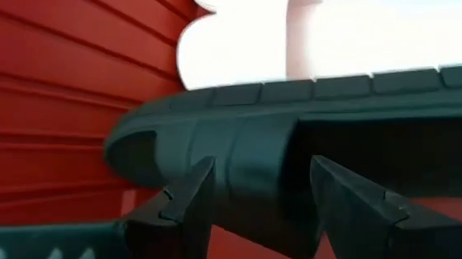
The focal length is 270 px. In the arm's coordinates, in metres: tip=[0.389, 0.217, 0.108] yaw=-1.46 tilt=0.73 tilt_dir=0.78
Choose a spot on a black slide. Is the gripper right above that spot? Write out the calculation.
Black slide: pixel (245, 145)
Spot straight below the gripper: (277, 165)
Gap right in the image ≈ -0.016 m
Gap up in the image ≈ 0.010 m
Image right, in the arm's axes = (cos(yaw), sin(yaw)) = (cos(-1.46), sin(-1.46)) = (0.111, -0.994)
Image up, in the arm's axes = (-sin(yaw), cos(yaw)) = (0.994, 0.111)
Move = gap right × image right + gap up × image up = -0.016 × (0.111, -0.994) + 0.010 × (0.994, 0.111) = (0.008, 0.017) m
Target = tip + move = (0.389, 0.217) + (0.008, 0.017) = (0.397, 0.234) m
Distance to move = √(0.008² + 0.017²) = 0.019 m
Lined up (within 0.02 m)? 0.019 < 0.02, so yes
